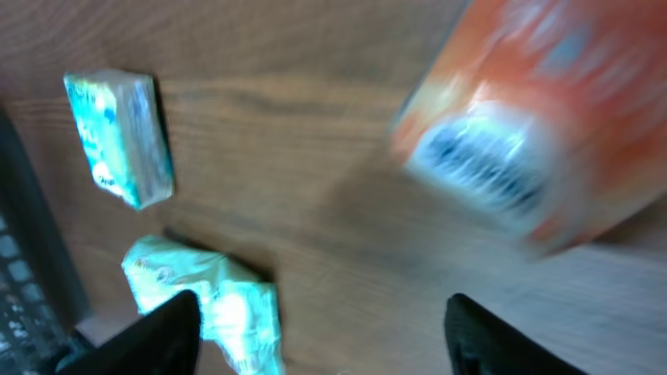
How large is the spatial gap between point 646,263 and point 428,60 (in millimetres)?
81

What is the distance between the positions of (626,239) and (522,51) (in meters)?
0.06

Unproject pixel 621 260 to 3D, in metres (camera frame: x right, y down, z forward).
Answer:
(0.081, 0.021, 0.093)

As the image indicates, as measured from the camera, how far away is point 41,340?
45.0 cm

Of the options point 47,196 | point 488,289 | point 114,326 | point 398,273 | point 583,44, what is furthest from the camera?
point 114,326

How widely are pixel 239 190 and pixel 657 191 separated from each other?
163 mm

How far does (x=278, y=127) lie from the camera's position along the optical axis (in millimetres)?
148

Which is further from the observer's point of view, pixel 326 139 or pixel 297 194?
pixel 297 194

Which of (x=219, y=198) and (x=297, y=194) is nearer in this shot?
(x=297, y=194)

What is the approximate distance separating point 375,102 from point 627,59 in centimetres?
6.7

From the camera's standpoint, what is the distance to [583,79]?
84 millimetres

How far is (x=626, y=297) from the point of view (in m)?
0.10

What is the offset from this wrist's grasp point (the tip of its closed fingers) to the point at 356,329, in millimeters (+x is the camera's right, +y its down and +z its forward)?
(13, 37, 73)

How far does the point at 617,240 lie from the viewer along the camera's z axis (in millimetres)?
92

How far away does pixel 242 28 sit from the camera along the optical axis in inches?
5.51

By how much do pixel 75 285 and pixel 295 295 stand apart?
0.45m

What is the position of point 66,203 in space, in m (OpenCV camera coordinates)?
(-0.293, 0.020, 0.372)

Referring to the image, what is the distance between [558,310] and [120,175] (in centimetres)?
21.4

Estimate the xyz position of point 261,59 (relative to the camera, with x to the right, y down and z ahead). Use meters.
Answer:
(-0.029, -0.052, 0.140)

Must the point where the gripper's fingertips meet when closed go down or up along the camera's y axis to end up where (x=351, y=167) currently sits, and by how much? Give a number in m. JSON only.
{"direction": "up", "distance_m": 0.042}

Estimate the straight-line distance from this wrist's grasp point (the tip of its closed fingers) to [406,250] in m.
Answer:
0.05

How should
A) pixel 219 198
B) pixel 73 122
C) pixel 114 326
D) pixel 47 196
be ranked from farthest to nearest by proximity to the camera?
pixel 114 326 → pixel 47 196 → pixel 73 122 → pixel 219 198

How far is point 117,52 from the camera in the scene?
20.1 centimetres

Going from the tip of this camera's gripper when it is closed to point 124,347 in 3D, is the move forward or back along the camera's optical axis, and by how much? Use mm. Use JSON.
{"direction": "back", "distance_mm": 32}

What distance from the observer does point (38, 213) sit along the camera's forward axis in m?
0.41

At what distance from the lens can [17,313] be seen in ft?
1.38

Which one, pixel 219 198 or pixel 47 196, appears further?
pixel 47 196
